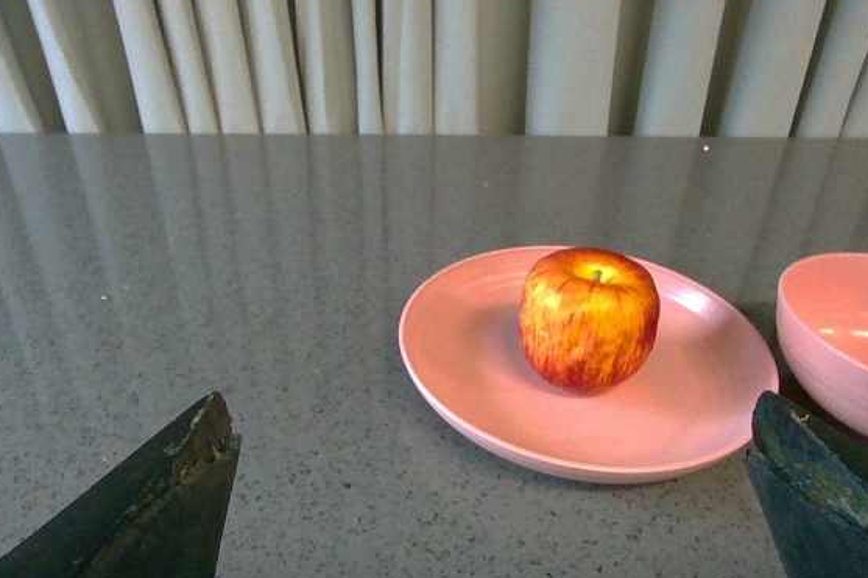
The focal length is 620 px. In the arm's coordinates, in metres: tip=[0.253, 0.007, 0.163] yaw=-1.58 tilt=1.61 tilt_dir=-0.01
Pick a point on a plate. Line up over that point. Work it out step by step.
Plate: at (677, 418)
Spot straight below the gripper: below the picture
Offset right in the picture ≈ 0.121 m
Offset up in the picture ≈ 0.160 m
Picture right, in the arm's axes = (cos(yaw), sin(yaw)) = (cos(-1.58), sin(-1.58)) = (-0.009, -1.000)
Picture up, in the arm's axes = (-sin(yaw), cos(yaw)) = (1.000, -0.009)
Move = offset right × picture right + offset up × picture up = 0.121 × (-0.009, -1.000) + 0.160 × (1.000, -0.009) = (0.159, -0.122) m
Goal = tip + move = (0.253, 0.007) + (0.159, -0.122) = (0.412, -0.115) m
Distance to move = √(0.159² + (-0.122)²) = 0.200 m
Lined up before moving (within 0.02 m)? 0.200 ≥ 0.02, so no
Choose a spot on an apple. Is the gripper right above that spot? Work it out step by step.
Apple: at (589, 309)
Spot straight below the gripper: below the picture
Offset right in the picture ≈ 0.070 m
Offset up in the picture ≈ 0.169 m
Picture right, in the arm's axes = (cos(yaw), sin(yaw)) = (cos(-1.58), sin(-1.58)) = (-0.009, -1.000)
Picture up, in the arm's axes = (-sin(yaw), cos(yaw)) = (1.000, -0.009)
Move = offset right × picture right + offset up × picture up = 0.070 × (-0.009, -1.000) + 0.169 × (1.000, -0.009) = (0.168, -0.072) m
Goal = tip + move = (0.253, 0.007) + (0.168, -0.072) = (0.421, -0.065) m
Distance to move = √(0.168² + (-0.072)²) = 0.183 m
Lined up (within 0.02 m)? 0.183 ≥ 0.02, so no
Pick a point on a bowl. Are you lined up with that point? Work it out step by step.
Bowl: at (850, 309)
Spot straight below the gripper: below the picture
Offset right in the picture ≈ 0.243 m
Offset up in the picture ≈ 0.229 m
Picture right, in the arm's axes = (cos(yaw), sin(yaw)) = (cos(-1.58), sin(-1.58)) = (-0.009, -1.000)
Picture up, in the arm's axes = (-sin(yaw), cos(yaw)) = (1.000, -0.009)
Move = offset right × picture right + offset up × picture up = 0.243 × (-0.009, -1.000) + 0.229 × (1.000, -0.009) = (0.227, -0.245) m
Goal = tip + move = (0.253, 0.007) + (0.227, -0.245) = (0.480, -0.238) m
Distance to move = √(0.227² + (-0.245)²) = 0.334 m
Lined up (within 0.02 m)? 0.334 ≥ 0.02, so no
